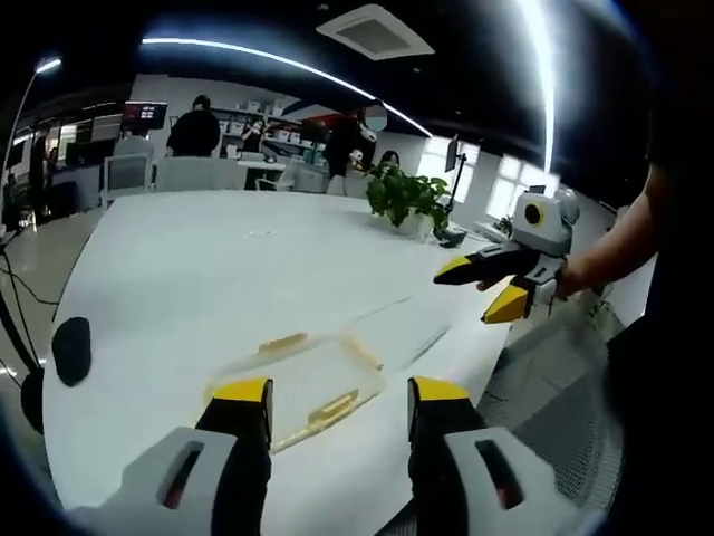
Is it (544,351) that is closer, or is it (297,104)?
(544,351)

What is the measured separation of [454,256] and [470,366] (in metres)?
0.653

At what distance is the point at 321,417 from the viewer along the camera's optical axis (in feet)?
0.594

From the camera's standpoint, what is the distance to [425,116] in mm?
4587

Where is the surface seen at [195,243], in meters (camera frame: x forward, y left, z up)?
(0.442, 0.348, 0.059)

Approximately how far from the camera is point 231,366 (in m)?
0.220

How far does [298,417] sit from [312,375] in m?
0.058

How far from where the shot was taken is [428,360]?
0.317 metres

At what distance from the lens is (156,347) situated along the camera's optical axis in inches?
7.68

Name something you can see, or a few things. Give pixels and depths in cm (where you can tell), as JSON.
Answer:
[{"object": "grey mesh chair", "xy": [563, 385]}, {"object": "clear plastic food container", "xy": [307, 377]}, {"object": "potted green plant", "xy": [407, 198], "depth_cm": 85.0}, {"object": "white table", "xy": [223, 268], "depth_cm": 38.9}]

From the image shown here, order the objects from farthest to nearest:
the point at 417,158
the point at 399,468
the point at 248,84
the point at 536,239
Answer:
the point at 417,158 > the point at 248,84 > the point at 536,239 > the point at 399,468

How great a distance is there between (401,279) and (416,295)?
66 millimetres

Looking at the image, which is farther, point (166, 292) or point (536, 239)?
point (166, 292)

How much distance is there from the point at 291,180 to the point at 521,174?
527.1 cm

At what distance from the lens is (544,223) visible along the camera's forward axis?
19.8 cm

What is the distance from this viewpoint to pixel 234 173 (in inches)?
40.61

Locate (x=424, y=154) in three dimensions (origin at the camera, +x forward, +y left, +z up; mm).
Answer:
(5646, -1966, 3129)

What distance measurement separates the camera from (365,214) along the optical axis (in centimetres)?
112.4
